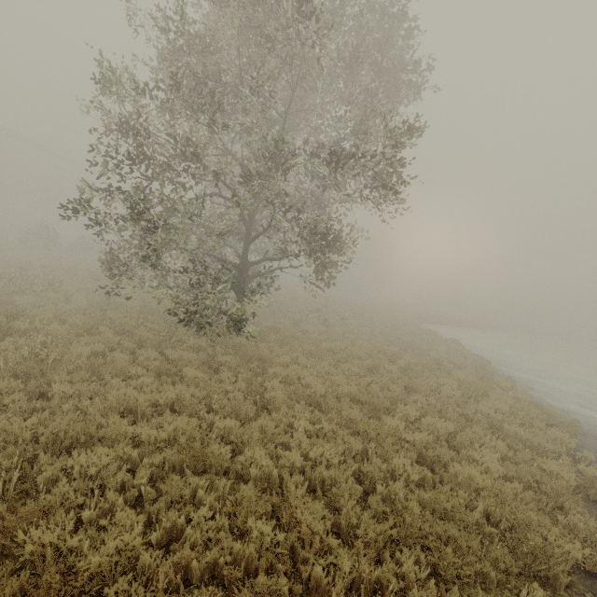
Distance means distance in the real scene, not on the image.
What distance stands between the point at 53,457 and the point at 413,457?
668 centimetres

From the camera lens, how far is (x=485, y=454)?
701cm

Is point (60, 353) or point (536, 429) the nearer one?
point (60, 353)

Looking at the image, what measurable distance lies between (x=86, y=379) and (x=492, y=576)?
333 inches

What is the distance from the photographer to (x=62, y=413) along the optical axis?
18.2 feet

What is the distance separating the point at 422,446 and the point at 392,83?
12.2 meters

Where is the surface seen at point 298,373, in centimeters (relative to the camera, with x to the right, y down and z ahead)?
(2, 253, 1004)

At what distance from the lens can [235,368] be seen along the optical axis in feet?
31.4

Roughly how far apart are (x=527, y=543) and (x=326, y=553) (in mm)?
3407

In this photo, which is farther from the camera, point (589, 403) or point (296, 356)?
point (589, 403)

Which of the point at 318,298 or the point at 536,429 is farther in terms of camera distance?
the point at 318,298

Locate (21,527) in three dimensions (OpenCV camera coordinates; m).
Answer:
(-3.17, 2.63, 3.42)

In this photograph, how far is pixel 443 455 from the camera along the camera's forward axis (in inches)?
266

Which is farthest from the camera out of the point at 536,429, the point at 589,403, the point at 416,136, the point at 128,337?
the point at 589,403

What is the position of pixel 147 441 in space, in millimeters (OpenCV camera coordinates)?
(-2754, 2618, 5457)

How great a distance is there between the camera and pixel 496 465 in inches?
253

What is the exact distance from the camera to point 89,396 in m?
6.43

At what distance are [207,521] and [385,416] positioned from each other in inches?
218

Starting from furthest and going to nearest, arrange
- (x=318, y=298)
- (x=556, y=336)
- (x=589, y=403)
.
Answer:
(x=556, y=336) → (x=318, y=298) → (x=589, y=403)

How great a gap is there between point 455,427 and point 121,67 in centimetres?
1341

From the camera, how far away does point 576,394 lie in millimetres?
16594

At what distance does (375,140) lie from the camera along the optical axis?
522 inches
